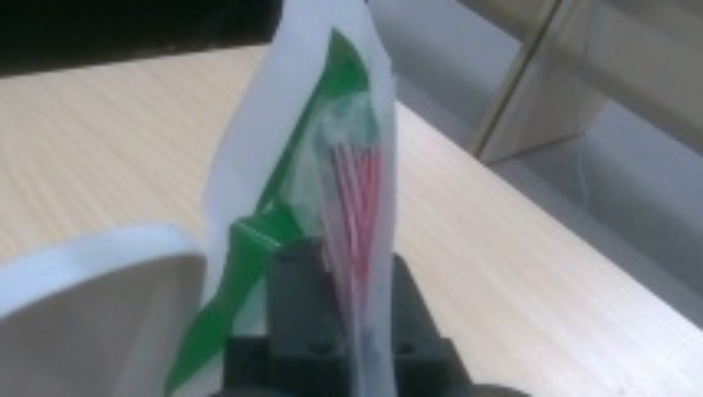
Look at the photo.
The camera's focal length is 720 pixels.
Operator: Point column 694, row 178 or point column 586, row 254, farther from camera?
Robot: point column 694, row 178
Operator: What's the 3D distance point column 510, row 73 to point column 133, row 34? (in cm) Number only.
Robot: 106.2
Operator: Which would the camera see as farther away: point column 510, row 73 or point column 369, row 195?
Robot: point column 510, row 73
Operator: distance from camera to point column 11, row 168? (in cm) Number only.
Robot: 40.6
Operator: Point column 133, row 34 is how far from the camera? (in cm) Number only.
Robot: 95.0
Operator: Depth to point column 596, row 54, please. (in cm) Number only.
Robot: 167.0
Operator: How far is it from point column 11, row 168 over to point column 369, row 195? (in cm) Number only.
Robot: 37.3
